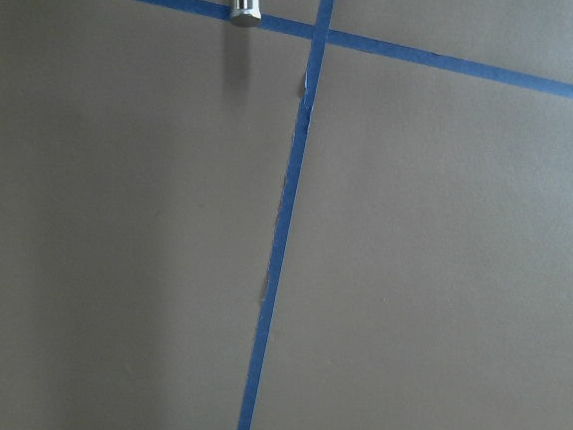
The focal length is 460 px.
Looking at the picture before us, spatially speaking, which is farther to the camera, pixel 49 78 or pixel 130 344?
pixel 130 344

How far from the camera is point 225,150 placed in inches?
13.24

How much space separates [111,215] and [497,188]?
296 mm

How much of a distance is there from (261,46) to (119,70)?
10.2 centimetres

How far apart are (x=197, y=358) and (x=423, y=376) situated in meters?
0.18

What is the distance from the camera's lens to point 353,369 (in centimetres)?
37.0

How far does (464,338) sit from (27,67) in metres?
0.39

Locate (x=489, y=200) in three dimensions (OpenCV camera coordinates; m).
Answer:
(0.161, -0.012, 0.364)

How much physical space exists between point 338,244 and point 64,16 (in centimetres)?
25.4

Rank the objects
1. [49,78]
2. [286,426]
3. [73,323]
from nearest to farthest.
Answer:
[49,78], [73,323], [286,426]

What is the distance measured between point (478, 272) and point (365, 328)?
3.99 inches

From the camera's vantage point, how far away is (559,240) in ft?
1.23

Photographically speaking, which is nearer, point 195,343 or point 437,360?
point 195,343

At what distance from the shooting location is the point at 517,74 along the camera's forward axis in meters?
0.35

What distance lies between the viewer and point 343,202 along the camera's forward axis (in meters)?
0.35

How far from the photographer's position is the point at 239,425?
0.36m

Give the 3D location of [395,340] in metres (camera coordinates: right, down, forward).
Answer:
(0.088, 0.101, 0.371)

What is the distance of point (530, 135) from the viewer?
0.36 metres

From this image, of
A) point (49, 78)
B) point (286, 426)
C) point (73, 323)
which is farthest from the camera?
point (286, 426)

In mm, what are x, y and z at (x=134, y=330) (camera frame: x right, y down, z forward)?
(-114, 86, 346)

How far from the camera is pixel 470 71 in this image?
0.35 meters

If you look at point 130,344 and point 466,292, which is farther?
point 466,292

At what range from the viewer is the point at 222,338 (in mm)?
355
